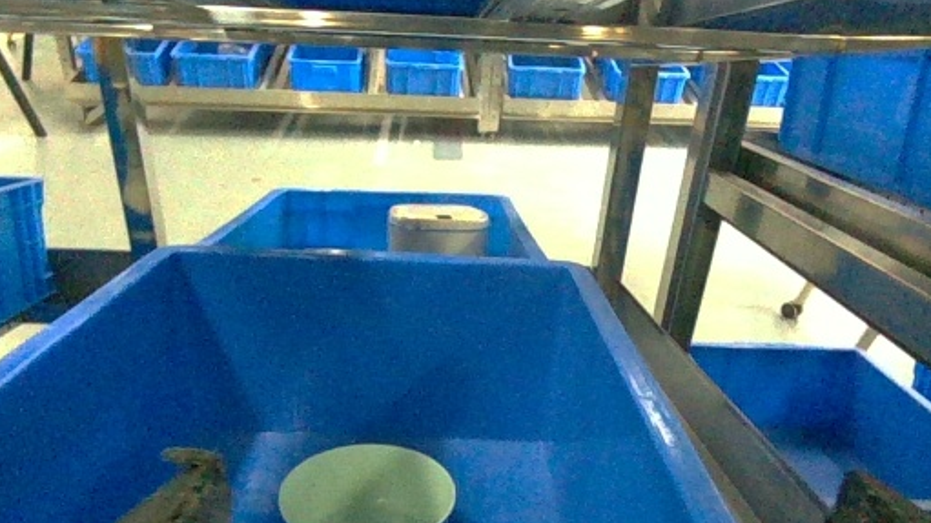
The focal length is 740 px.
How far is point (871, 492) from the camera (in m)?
0.091
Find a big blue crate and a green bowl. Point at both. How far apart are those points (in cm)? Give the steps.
Big blue crate: at (633, 467), depth ≈ 38.2 cm
Green bowl: at (365, 511), depth ≈ 54.4 cm
Offset in the image plane ≈ 17.4 cm
Depth offset = 54.4 - 38.2 = 16.2 cm
Straight-line distance = √(offset in the image plane² + depth offset²) = √(17.4² + 16.2²) = 23.8 cm
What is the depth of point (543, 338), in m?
0.613
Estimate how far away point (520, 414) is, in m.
0.639
